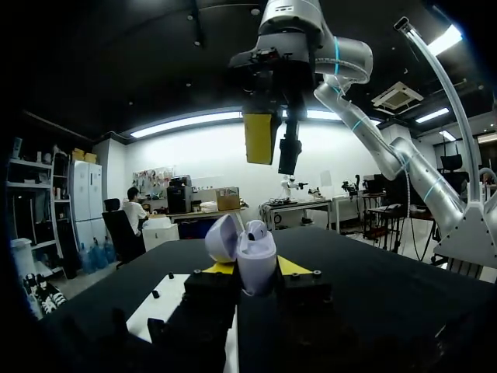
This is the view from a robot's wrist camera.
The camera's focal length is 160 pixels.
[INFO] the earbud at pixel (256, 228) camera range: 10.9 centimetres
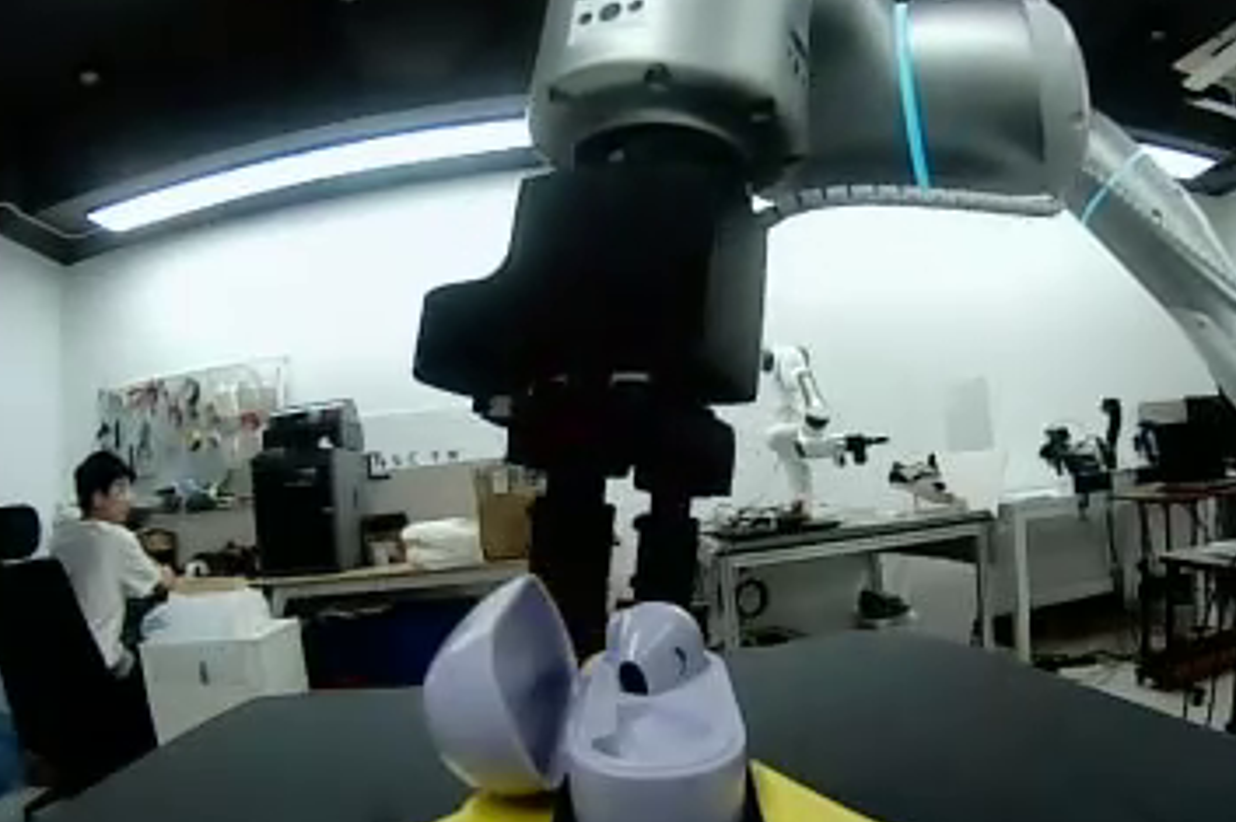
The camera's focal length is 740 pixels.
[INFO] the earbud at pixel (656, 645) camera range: 11.0 centimetres
